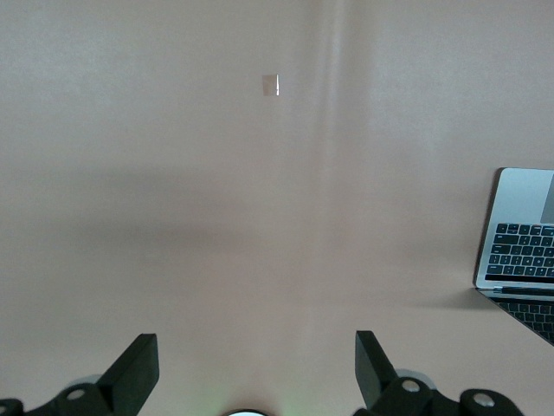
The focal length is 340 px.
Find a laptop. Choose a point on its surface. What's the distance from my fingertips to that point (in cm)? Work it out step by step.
Where the fingertips would meet: at (258, 338), depth ≈ 16.4 cm
Laptop: at (514, 275), depth ≈ 57.5 cm
Forward = object depth − fingertip depth = 57.5 − 16.4 = 41.1 cm
Right of the fingertips ≈ 41.7 cm
Down from the fingertips ≈ 4.7 cm
Straight-line distance = √(forward² + right² + down²) = √(41.1² + 41.7² + 4.7²) = 58.7 cm
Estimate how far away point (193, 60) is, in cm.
49.2
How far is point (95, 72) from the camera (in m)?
0.497
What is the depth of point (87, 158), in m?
0.529
